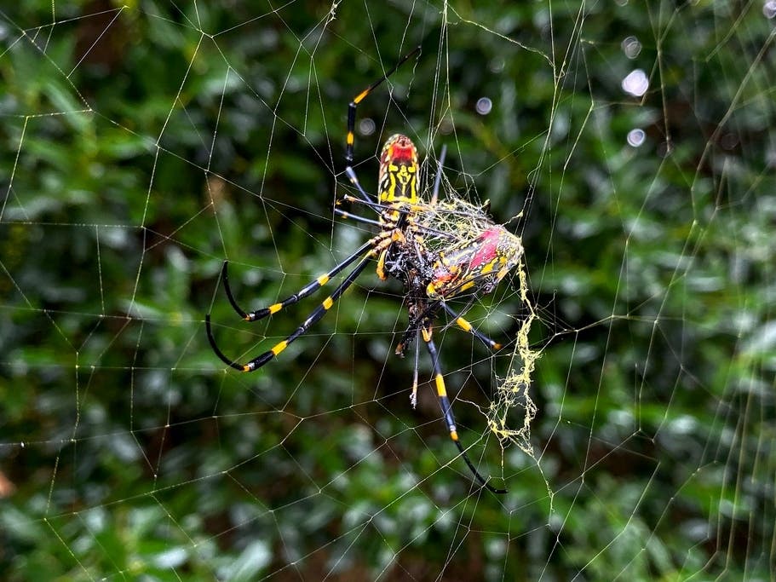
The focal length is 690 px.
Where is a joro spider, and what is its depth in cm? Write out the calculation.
Position in the image: (406, 258)
Opposite edges: (413, 405), (416, 50)
Apparent span = sqrt((416 - 413)^2 + (405 - 50)^2) = 355 px
True span ≈ 6.8 cm
Distance from the camera = focal length * true span / apparent span = 690 * 6.8 / 355 = 13.2 cm
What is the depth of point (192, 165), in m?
0.156
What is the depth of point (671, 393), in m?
0.197
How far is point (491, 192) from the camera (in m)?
0.166
